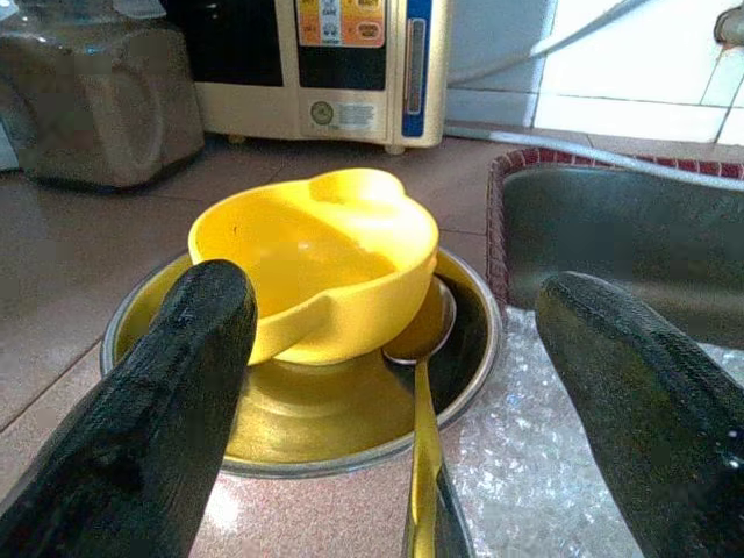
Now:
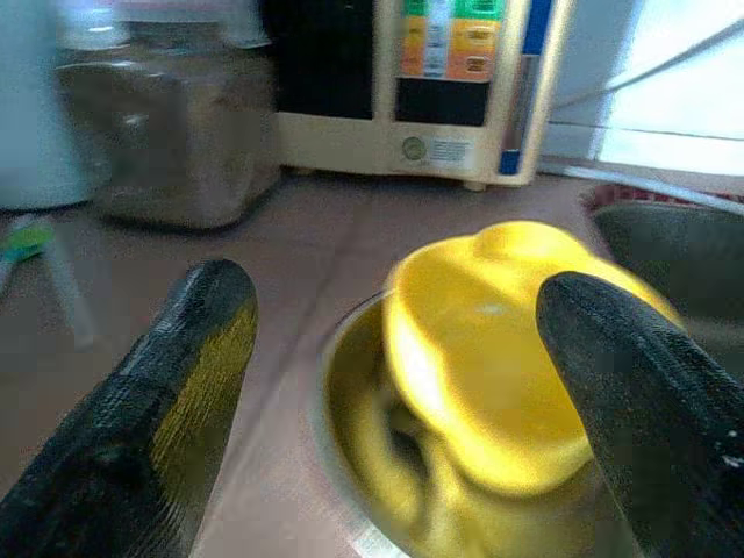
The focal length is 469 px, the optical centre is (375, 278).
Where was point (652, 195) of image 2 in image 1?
[573, 158]
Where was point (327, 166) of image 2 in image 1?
[246, 132]
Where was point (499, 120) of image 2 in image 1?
[396, 83]
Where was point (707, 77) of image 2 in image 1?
[633, 40]
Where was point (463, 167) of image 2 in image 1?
[369, 130]
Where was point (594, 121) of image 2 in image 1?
[528, 87]
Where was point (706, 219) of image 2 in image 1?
[624, 180]
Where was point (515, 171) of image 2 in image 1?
[419, 133]
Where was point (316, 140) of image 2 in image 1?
[234, 107]
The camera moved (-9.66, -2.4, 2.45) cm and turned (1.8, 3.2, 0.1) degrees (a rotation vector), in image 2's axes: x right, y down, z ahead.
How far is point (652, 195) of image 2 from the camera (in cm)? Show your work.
In image 1: (573, 158)
Lens distortion: small
Without the rotation = (573, 158) rotated by (-1.8, -3.2, -0.1) degrees = (541, 176)
Shift in x = 541 - 652 = -111 px
Pixels from centre = 541 - 375 = 166 px
Depth = (focal length * move right - pixels from centre * move ahead) / shift = (469 * (-9.66) - 166 * 2.45) / (-111) = (-4530.54 - 406.7) / (-111) = -4937.24 / (-111) = 44.5 cm
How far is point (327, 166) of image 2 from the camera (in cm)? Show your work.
In image 1: (246, 132)
Lens distortion: small
Without the rotation = (246, 132) rotated by (-1.8, -3.2, -0.1) degrees = (218, 146)
Shift in x = 218 - 327 = -109 px
Pixels from centre = 218 - 375 = -157 px
Depth = (focal length * move right - pixels from centre * move ahead) / shift = (469 * (-9.66) - (-157) * 2.45) / (-109) = (-4530.54 - (-384.65)) / (-109) = -4145.89 / (-109) = 38.0 cm
